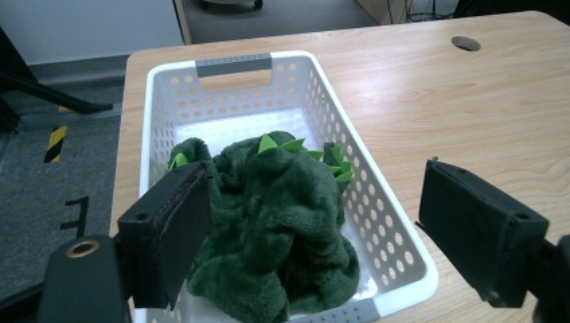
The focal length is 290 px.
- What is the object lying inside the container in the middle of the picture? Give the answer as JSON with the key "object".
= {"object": "dark green fuzzy fabric item with bright green spikes"}
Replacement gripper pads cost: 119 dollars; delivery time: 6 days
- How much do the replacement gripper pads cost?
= The replacement gripper pads cost 119 dollars.
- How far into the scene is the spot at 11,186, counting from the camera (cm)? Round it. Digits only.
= 95
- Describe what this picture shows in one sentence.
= A robot gripper is held over a wooden table where a white plastic basket holds a dark green fuzzy item with bright green spikes.
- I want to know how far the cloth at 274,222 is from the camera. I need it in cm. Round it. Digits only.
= 17
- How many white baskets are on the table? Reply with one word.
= One
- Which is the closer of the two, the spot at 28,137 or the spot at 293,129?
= spot at 293,129
